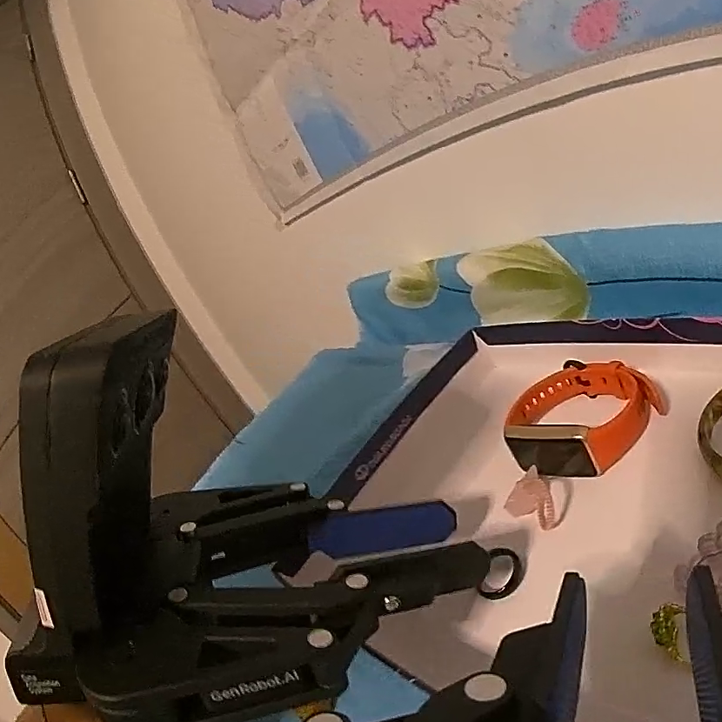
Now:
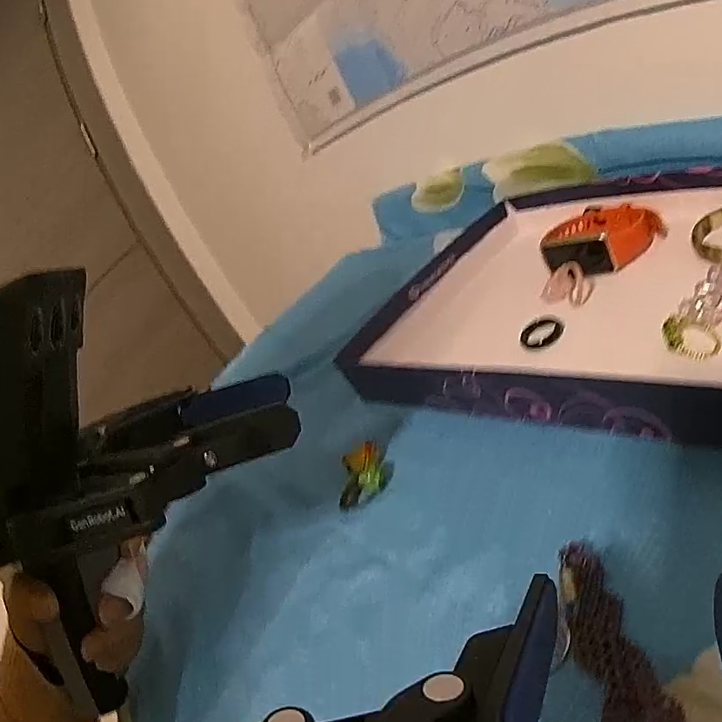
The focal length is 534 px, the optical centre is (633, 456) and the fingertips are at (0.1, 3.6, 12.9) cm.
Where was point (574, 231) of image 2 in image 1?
[549, 403]
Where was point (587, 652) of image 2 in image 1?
out of view
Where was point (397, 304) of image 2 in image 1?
[344, 485]
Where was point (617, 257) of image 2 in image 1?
[599, 459]
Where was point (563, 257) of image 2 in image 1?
[532, 453]
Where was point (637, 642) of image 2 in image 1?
out of view
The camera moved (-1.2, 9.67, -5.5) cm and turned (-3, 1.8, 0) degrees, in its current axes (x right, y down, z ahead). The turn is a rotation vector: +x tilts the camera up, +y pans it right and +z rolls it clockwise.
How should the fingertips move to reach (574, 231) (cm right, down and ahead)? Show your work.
In image 1: (549, 403)
Lens distortion: too large to triangulate
Estimated depth ≈ 31.2 cm
Right of the camera ≈ -3.7 cm
Down from the camera ≈ -14.1 cm
From the fingertips = (right, down, depth) - fingertips = (-3.7, -14.1, 31.2) - (0.1, 3.6, 12.9) = (-3.8, -17.7, 18.3) cm
Would closing now pinch that exact spot? no
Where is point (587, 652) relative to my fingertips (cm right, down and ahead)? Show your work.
In image 1: out of view, so can't triangulate
Estimated depth ≈ 14.5 cm
Right of the camera ≈ -1.3 cm
Down from the camera ≈ 5.6 cm
From the fingertips = (right, down, depth) - fingertips = (-1.3, 5.6, 14.5) - (0.1, 3.6, 12.9) = (-1.4, 2.0, 1.6) cm
Would closing now pinch that exact spot? no
